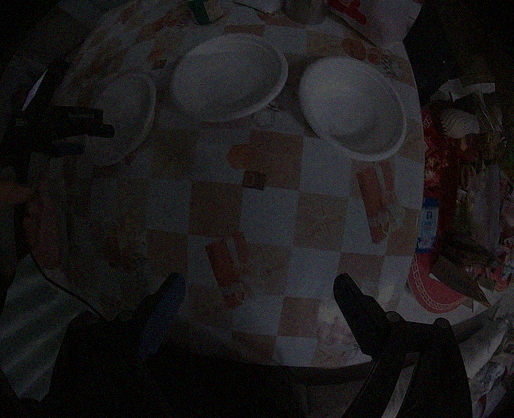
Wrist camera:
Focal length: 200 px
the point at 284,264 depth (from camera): 22 centimeters
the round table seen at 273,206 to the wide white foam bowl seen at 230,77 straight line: 17 centimeters
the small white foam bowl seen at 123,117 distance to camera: 21 centimeters
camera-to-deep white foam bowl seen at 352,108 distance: 19 centimeters
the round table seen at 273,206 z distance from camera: 22 centimeters
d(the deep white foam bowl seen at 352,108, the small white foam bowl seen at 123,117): 31 centimeters
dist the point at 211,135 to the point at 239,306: 21 centimeters
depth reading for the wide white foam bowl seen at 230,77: 20 centimeters
